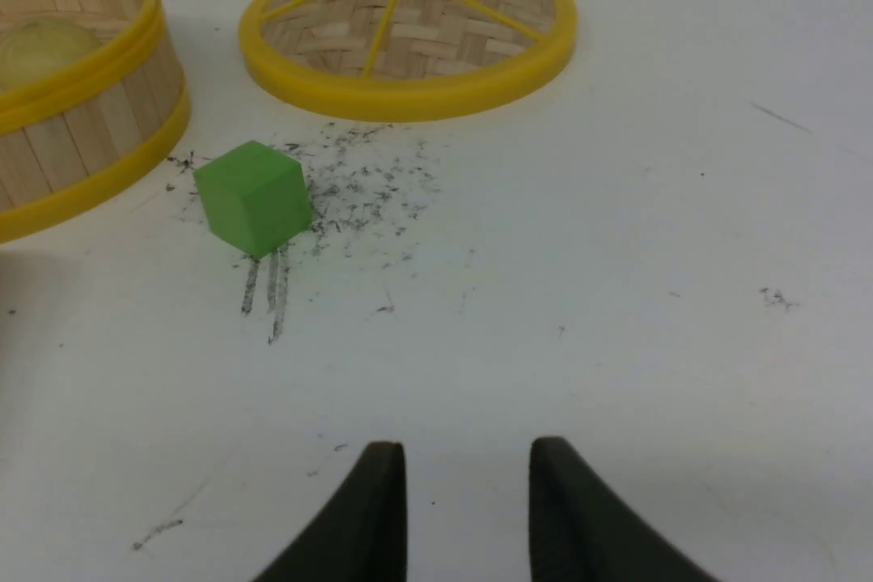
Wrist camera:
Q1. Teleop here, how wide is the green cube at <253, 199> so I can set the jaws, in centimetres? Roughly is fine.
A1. Roughly 5 cm.

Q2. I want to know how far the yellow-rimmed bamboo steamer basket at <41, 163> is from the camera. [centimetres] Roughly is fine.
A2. Maybe 34 cm.

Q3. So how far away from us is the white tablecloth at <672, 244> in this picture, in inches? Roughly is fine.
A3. Its depth is about 13 in.

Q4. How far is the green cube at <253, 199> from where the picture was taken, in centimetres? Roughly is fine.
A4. 31 cm.

